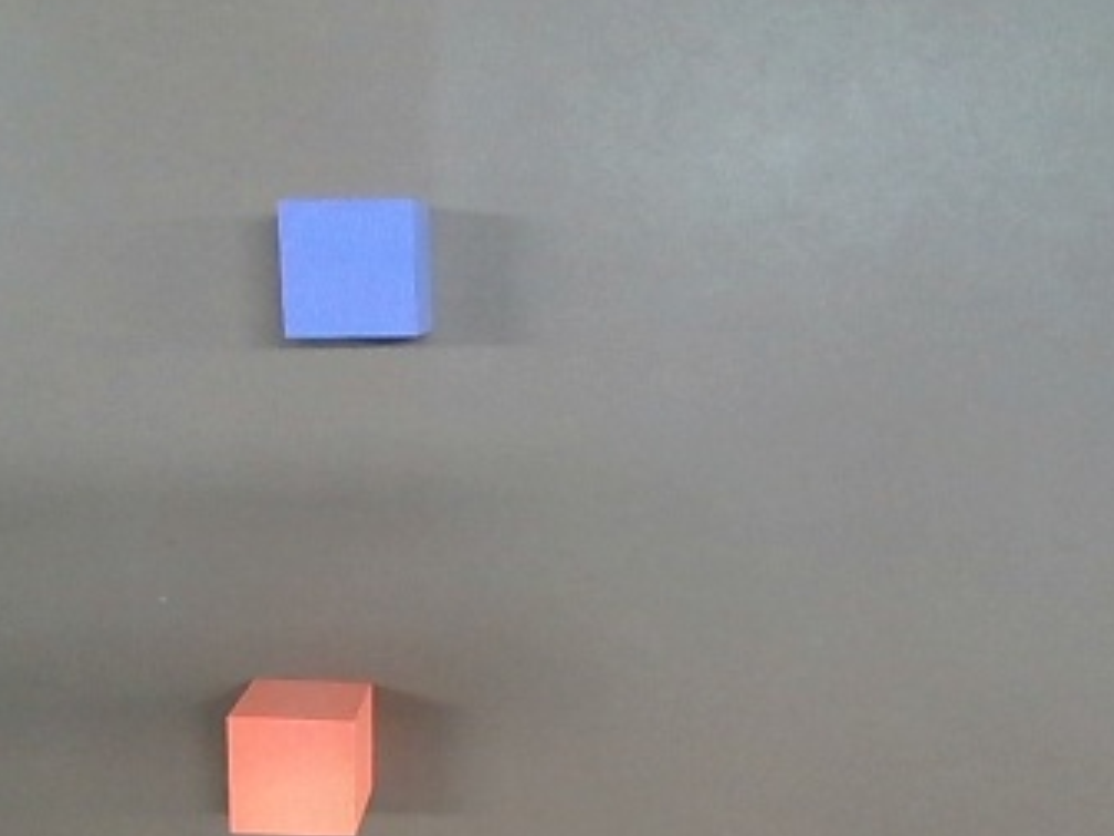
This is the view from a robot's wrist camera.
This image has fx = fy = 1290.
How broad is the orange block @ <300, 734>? I'd estimate 68 mm.
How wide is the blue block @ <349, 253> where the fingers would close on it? About 64 mm, judging by the image.
